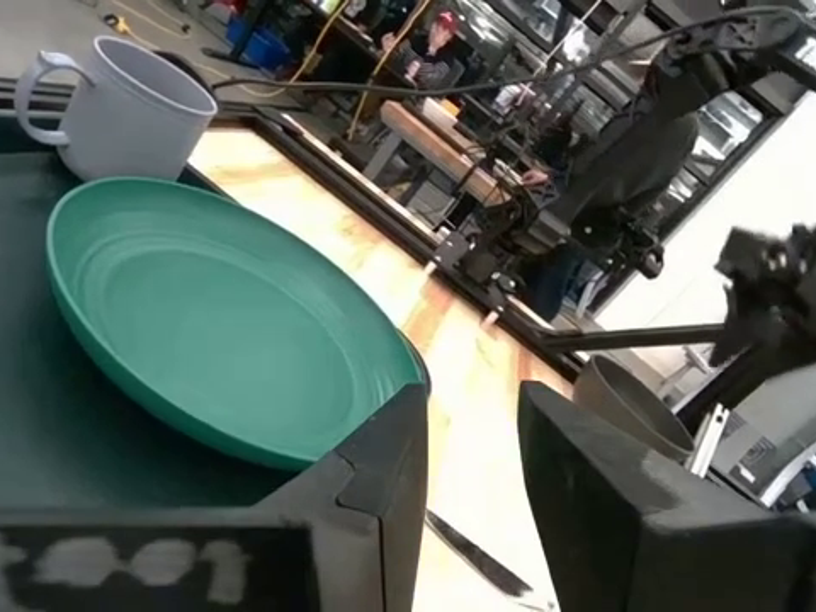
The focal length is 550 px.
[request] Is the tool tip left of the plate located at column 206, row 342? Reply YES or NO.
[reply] NO
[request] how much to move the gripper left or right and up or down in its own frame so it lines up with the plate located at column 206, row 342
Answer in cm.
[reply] left: 15.2 / down: 8.2
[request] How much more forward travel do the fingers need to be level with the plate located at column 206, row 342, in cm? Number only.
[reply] 22.3
